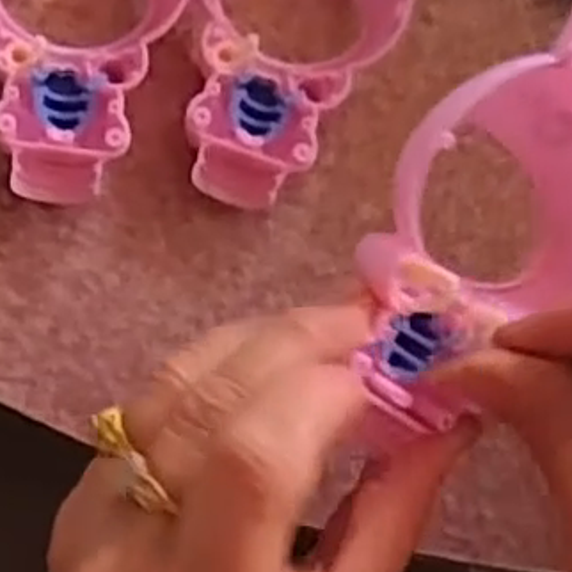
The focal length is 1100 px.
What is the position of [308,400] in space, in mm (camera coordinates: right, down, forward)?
(4, 22, 209)

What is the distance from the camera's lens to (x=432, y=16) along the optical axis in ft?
1.162

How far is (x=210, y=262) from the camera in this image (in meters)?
0.319

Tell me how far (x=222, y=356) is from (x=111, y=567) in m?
0.051

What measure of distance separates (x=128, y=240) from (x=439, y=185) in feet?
0.315

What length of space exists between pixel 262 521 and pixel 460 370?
0.226 ft

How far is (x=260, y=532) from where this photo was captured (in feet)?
0.651

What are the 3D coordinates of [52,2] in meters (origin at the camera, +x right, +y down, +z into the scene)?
(-0.068, -0.082, 0.324)

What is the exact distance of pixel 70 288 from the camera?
0.305 metres

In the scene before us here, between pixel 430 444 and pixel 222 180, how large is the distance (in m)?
0.098

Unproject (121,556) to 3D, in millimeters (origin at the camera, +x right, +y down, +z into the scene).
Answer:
(-32, 53, 209)

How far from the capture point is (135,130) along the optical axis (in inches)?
12.68

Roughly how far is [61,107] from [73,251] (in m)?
0.039

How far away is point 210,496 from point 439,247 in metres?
0.157

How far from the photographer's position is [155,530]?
20.7cm

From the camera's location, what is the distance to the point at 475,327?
25.8cm

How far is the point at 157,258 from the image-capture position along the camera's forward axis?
1.028 feet

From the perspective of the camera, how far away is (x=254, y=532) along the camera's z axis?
0.197 metres
